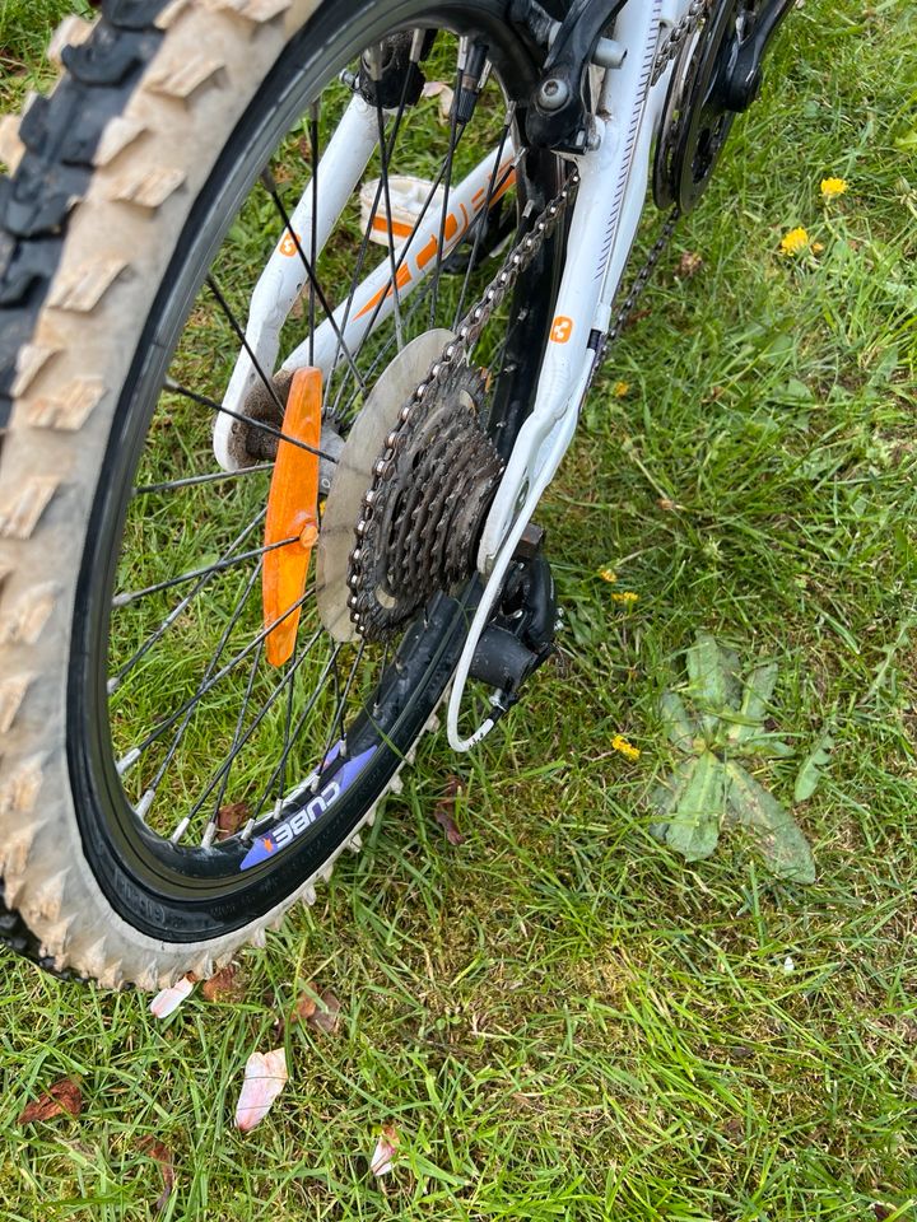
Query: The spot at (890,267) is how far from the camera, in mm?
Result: 1034 millimetres
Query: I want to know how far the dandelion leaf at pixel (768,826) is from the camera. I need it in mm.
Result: 884 millimetres
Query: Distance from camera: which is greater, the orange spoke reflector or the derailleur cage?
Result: The derailleur cage
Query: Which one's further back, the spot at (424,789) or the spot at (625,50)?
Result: The spot at (424,789)
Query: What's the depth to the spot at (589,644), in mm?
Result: 927 millimetres
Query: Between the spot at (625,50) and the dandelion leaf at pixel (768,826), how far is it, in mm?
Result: 413 millimetres
